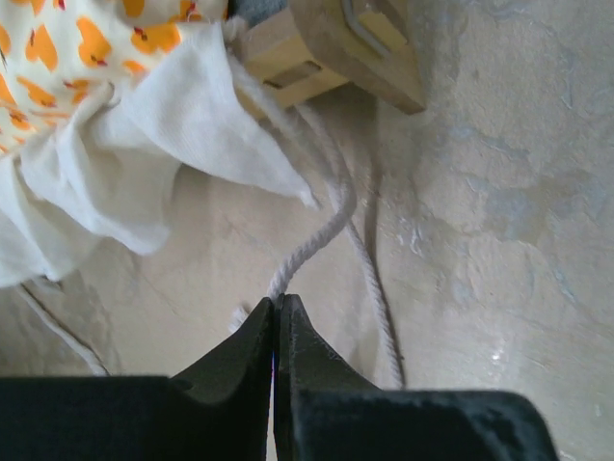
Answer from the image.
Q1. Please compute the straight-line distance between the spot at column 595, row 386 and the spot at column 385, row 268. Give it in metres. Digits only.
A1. 0.107

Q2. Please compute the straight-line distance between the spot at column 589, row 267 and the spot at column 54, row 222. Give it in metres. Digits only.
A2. 0.263

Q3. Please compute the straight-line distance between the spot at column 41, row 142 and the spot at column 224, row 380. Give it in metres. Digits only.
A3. 0.183

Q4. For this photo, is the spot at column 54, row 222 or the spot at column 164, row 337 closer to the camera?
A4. spot at column 54, row 222

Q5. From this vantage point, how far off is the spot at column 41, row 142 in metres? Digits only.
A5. 0.199

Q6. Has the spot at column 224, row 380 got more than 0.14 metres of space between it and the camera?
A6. no

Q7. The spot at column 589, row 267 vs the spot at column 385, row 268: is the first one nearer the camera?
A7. yes

